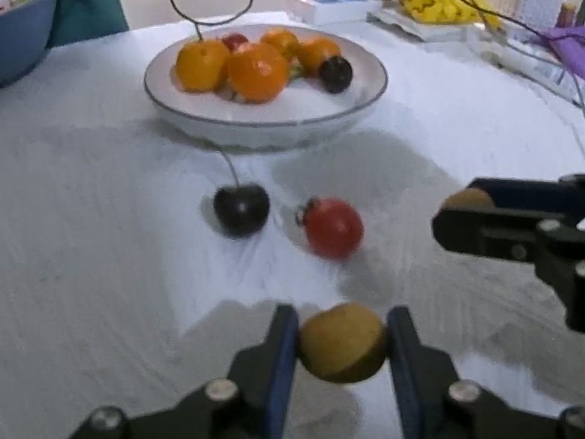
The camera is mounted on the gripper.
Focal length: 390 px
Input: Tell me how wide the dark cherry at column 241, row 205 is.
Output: About 25 millimeters across.
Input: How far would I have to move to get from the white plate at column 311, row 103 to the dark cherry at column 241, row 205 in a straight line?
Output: I'd say 127 millimeters.
